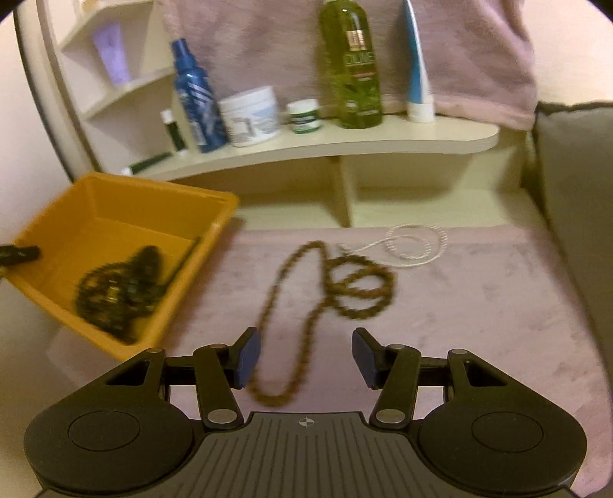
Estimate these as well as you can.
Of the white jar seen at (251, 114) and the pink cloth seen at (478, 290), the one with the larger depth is the white jar.
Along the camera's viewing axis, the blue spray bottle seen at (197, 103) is 27.6 cm out.
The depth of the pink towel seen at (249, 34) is 24.1 cm.
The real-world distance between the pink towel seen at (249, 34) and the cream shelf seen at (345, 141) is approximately 17.9 cm.
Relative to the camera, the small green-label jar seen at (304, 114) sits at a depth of 26.9 cm.
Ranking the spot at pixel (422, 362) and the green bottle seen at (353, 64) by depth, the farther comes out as the green bottle seen at (353, 64).
